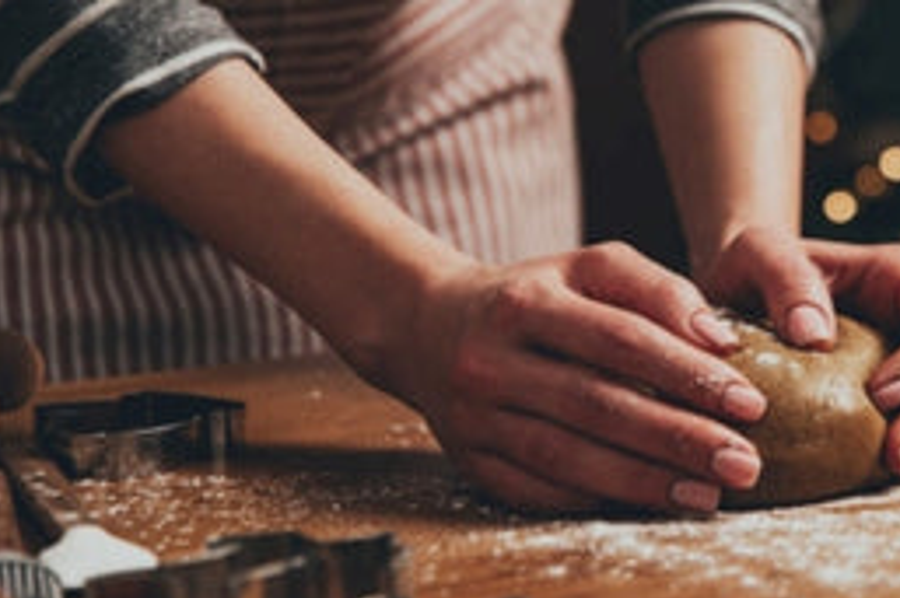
Measured end to end, the metal cookie cutter seen at <138, 431> is approximately 0.10 m.
Looking through the camera, the metal cookie cutter seen at <138, 431> is about 1.69 m away.
